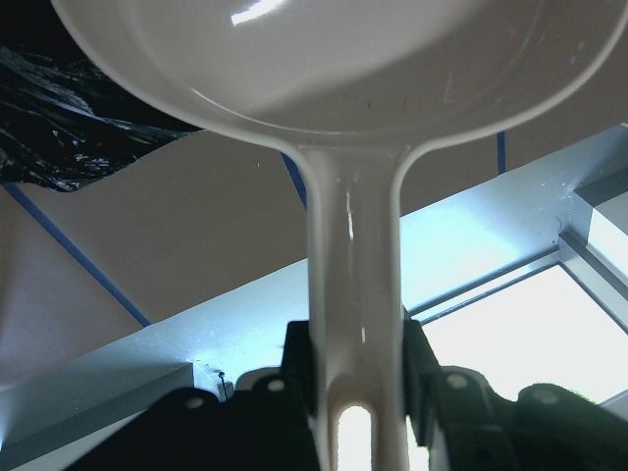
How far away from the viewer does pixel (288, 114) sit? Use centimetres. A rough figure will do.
21 cm.
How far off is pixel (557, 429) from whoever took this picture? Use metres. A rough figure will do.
0.10 m.
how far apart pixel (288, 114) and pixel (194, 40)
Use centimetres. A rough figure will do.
5 cm.
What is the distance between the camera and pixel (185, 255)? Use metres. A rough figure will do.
0.50 m.
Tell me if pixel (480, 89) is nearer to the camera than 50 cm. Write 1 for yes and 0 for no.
1
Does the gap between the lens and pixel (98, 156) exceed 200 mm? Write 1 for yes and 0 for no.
1
